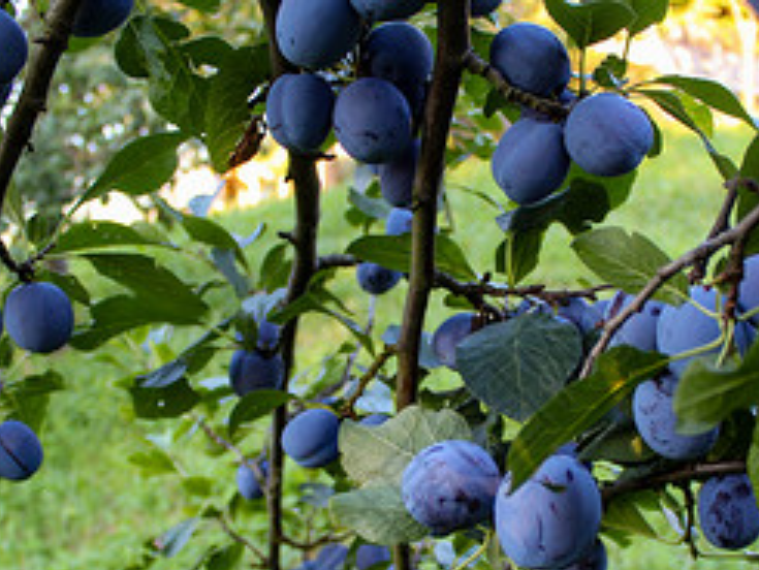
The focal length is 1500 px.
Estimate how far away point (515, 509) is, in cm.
44.5
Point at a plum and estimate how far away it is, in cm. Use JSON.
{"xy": [549, 515], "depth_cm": 44.1}
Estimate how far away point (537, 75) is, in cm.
54.4
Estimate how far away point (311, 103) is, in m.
0.569
